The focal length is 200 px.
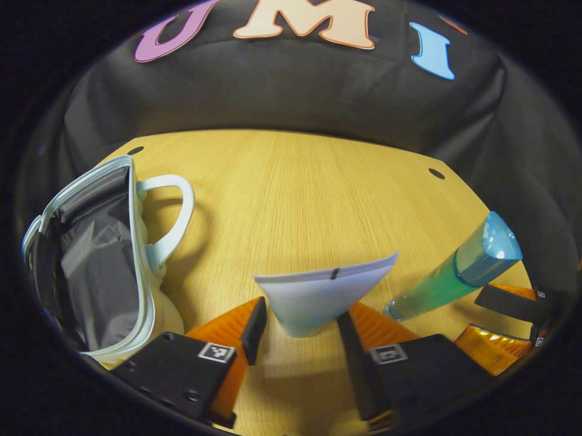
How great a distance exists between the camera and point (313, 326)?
104 mm

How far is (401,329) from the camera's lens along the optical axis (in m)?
0.08

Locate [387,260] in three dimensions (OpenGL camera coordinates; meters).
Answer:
(0.039, -0.020, -0.071)

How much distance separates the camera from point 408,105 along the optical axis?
14.24 inches

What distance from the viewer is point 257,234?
0.22m

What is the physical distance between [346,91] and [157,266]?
1.737ft

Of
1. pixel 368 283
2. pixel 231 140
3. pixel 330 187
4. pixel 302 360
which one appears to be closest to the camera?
pixel 368 283

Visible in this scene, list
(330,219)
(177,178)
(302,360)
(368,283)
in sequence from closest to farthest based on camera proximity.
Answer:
1. (368,283)
2. (302,360)
3. (177,178)
4. (330,219)

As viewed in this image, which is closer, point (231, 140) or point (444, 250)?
point (444, 250)

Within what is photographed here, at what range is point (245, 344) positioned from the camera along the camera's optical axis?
0.248 ft

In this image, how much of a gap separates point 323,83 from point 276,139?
205 mm

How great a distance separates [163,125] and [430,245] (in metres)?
0.76

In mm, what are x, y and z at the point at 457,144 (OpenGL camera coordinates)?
(535, 281, -413)

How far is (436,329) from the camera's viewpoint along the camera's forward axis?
0.14 meters

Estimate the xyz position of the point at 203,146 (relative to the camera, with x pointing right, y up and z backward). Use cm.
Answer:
(-20.7, 18.8, -39.3)

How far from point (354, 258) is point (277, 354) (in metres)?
0.14

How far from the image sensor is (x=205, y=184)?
0.28 m

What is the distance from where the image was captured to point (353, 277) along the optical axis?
0.07 metres

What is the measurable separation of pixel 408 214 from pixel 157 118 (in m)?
0.73

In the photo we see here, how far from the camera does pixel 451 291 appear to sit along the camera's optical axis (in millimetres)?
79

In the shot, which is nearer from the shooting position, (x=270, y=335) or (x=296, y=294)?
(x=296, y=294)

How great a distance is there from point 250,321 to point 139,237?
114 millimetres
